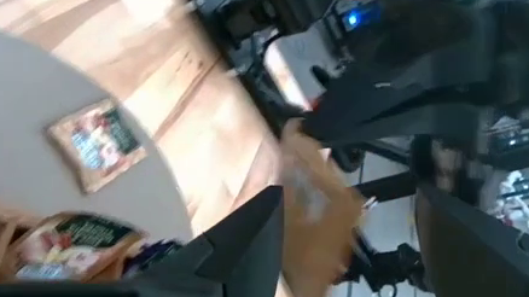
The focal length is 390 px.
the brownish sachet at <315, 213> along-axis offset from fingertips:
34 millimeters.
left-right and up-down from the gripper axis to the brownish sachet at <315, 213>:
Left 10 millimeters; down 23 millimeters.
